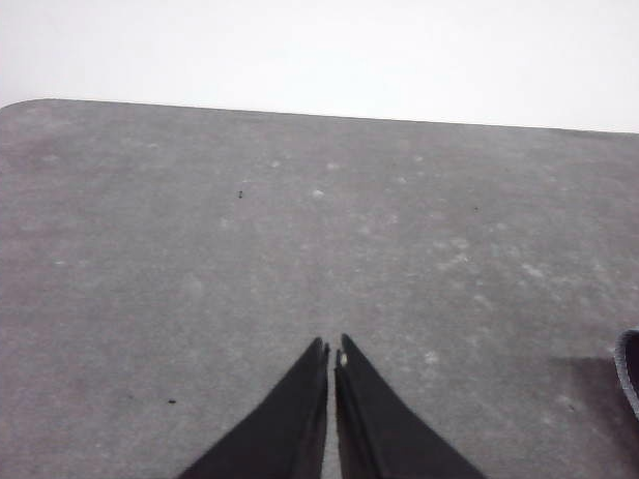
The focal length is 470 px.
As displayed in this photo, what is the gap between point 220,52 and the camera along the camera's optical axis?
0.66 metres

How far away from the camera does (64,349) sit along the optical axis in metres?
0.28

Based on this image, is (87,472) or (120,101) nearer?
(87,472)

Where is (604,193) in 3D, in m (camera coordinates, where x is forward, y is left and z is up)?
(0.522, -0.318, 0.051)

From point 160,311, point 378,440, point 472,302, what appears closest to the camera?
point 378,440

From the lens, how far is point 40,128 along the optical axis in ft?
1.93

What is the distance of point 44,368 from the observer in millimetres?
268

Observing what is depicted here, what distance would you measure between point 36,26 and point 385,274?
603 mm

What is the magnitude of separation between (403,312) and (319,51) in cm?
46.0

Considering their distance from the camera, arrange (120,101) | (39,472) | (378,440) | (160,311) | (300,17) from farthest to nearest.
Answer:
(120,101)
(300,17)
(160,311)
(39,472)
(378,440)

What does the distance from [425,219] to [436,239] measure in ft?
0.12

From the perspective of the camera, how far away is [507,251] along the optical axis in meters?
0.41

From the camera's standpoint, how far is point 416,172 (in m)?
0.55

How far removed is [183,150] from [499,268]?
0.38 m

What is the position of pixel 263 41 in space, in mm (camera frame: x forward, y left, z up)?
(652, 77, 272)

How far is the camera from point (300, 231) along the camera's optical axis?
1.361ft

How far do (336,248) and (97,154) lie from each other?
0.31 metres

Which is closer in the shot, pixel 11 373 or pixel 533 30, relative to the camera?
pixel 11 373

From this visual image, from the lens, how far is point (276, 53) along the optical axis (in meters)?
0.66

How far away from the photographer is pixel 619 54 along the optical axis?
0.66 m

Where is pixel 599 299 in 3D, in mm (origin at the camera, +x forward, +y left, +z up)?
(354, -212, -46)

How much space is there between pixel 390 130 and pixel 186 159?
29.4cm

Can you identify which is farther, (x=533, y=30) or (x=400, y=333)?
(x=533, y=30)
